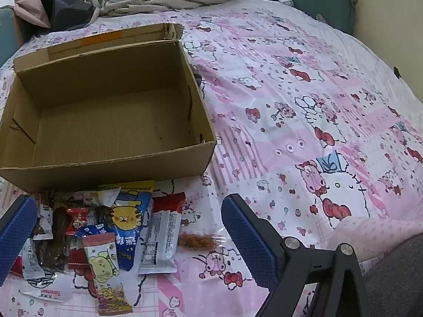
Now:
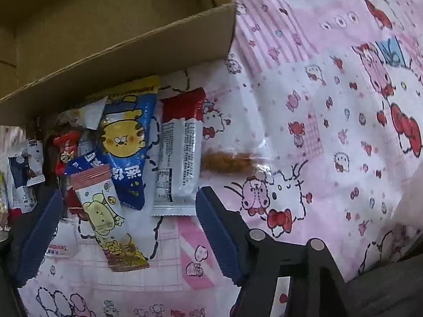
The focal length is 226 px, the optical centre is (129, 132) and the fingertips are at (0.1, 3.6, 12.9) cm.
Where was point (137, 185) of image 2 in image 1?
[131, 251]
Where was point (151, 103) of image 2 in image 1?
[148, 198]
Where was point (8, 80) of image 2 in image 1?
[27, 152]
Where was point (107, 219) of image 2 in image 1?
[107, 270]
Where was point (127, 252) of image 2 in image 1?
[118, 297]
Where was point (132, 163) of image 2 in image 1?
[130, 235]
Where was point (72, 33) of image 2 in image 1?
[92, 134]
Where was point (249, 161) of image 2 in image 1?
[212, 239]
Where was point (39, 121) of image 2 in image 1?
[52, 193]
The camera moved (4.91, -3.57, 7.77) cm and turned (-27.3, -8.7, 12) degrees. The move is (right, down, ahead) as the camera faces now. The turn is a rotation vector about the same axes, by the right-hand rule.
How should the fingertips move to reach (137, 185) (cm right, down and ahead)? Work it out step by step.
Same point in image 1: (131, 251)
Lens distortion: too large to triangulate
Estimated depth ≈ 18.1 cm
Right of the camera ≈ 0.7 cm
Down from the camera ≈ 4.4 cm
Offset = (right, down, depth) - fingertips = (0.7, 4.4, 18.1) - (0.1, 3.6, 12.9) = (0.6, 0.8, 5.2) cm
Between the fingers? no
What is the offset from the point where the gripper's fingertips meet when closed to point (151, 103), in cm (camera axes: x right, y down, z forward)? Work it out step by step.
Same point in image 1: (148, 198)
Lens distortion: small
With the camera's turn undone = (148, 198) rotated by (27.3, 8.7, -12) degrees = (185, 80)
Disparity in x = 185 - 151 = 34 px
Pixels from centre = 185 - 129 = 56 px
Depth = (focal length * move right - pixels from centre * move ahead) / disparity = (226 * 4.91 - 56 * 7.77) / 34 = (1109.66 - 435.12) / 34 = 674.54 / 34 = 19.8 cm
Right of the camera = (x - centre x) * depth / focal length = (151 - 129) * 19.8 / 226 = 1.9 cm
Down from the camera = (y - centre y) * depth / focal length = (103 - 132) * 19.8 / 226 = -2.5 cm
Offset = (right, down, depth) - fingertips = (1.9, -2.5, 19.8) - (0.1, 3.6, 12.9) = (1.8, -6.1, 6.9) cm
Between the fingers? no
